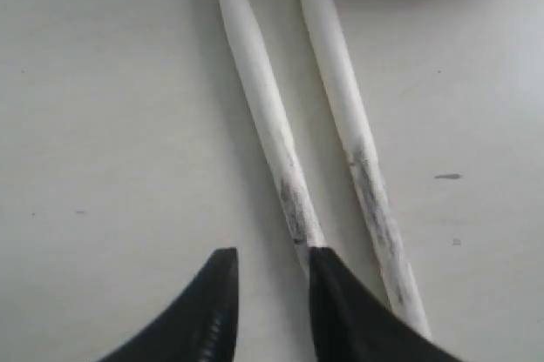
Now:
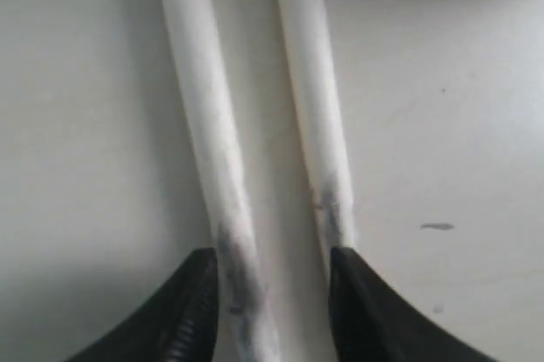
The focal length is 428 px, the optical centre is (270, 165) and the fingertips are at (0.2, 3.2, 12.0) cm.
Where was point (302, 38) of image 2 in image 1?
[325, 43]
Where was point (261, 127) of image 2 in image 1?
[303, 108]
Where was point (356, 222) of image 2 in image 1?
[381, 173]
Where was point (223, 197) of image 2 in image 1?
[282, 160]
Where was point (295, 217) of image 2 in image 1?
[335, 172]
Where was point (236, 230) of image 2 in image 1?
[294, 182]
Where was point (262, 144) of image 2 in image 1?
[305, 121]
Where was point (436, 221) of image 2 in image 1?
[446, 172]
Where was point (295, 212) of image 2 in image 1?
[334, 168]
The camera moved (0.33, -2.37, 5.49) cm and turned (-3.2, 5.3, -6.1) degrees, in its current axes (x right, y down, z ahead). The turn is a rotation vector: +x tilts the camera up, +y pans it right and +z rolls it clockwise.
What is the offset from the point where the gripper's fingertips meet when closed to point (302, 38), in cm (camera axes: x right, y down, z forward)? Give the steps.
Match in image 1: (325, 43)
Lens distortion: small, but the parallax is too slight for a reliable depth
Depth by eye ~ 14.1 cm
Right of the camera = (x - centre x) * depth / focal length = (302 - 270) * 14.1 / 428 = 1.1 cm
Down from the camera = (y - centre y) * depth / focal length = (38 - 165) * 14.1 / 428 = -4.2 cm
From the fingertips = (right, down, depth) - fingertips = (1.1, -4.2, 14.1) - (0.2, 3.2, 12.0) = (0.9, -7.4, 2.1) cm
Would the fingertips close on that exact spot? no
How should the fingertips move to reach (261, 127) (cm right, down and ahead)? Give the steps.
Match in image 1: (303, 108)
Lens distortion: small
Corrected for the turn = (303, 108) rotated by (3.2, -5.3, 6.1) degrees = (271, 85)
Disparity in y = 85 - 127 = -42 px
Pixels from centre = 85 - 165 = -80 px
Depth = (focal length * move down - pixels from centre * move ahead) / disparity = (428 * (-2.37) - (-80) * 5.49) / (-42) = (-1014.36 - (-439.2)) / (-42) = -575.16 / (-42) = 13.7 cm
Right of the camera = (x - centre x) * depth / focal length = (261 - 270) * 13.7 / 428 = -0.3 cm
Down from the camera = (y - centre y) * depth / focal length = (127 - 165) * 13.7 / 428 = -1.2 cm
From the fingertips = (right, down, depth) - fingertips = (-0.3, -1.2, 13.7) - (0.2, 3.2, 12.0) = (-0.5, -4.4, 1.7) cm
Would the fingertips close on that exact spot? no
